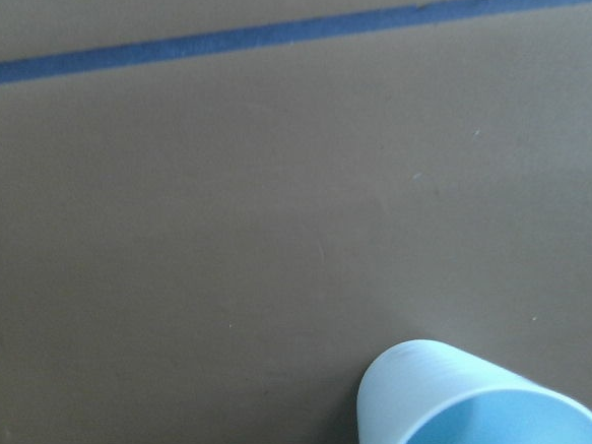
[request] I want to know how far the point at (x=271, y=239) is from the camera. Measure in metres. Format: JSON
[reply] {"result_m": 0.212}
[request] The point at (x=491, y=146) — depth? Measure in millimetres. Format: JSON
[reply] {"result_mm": 215}
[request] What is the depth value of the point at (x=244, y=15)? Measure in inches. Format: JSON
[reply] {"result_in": 8.3}
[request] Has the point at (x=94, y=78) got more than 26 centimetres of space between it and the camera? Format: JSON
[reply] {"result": false}
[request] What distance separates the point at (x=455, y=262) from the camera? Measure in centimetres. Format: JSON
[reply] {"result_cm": 21.5}
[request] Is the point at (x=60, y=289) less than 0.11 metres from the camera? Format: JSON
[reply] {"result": false}
